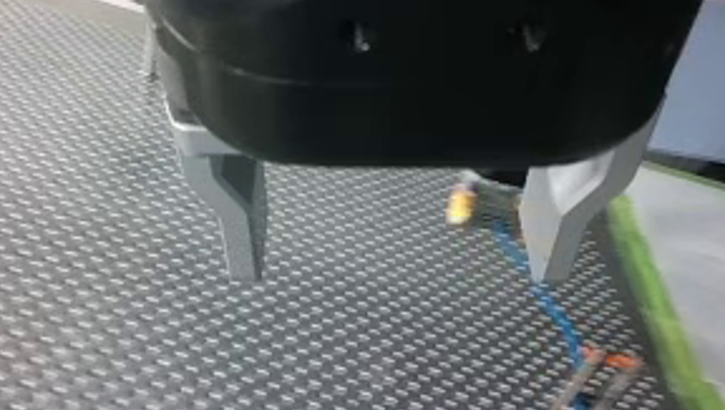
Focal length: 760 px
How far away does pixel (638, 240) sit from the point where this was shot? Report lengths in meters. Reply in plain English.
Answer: The range from the camera to pixel (638, 240) is 0.898 m.
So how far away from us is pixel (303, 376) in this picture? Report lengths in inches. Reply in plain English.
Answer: From where the picture was taken, pixel (303, 376) is about 22.4 in away.
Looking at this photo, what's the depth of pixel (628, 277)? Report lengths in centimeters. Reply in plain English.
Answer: The range from the camera to pixel (628, 277) is 82.5 cm.
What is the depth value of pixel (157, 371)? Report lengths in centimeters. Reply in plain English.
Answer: Pixel (157, 371) appears at a camera distance of 53.1 cm.
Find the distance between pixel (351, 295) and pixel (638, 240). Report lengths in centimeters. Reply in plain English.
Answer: Pixel (638, 240) lies at a distance from pixel (351, 295) of about 40.8 cm.
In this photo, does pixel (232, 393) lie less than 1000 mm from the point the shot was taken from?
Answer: Yes
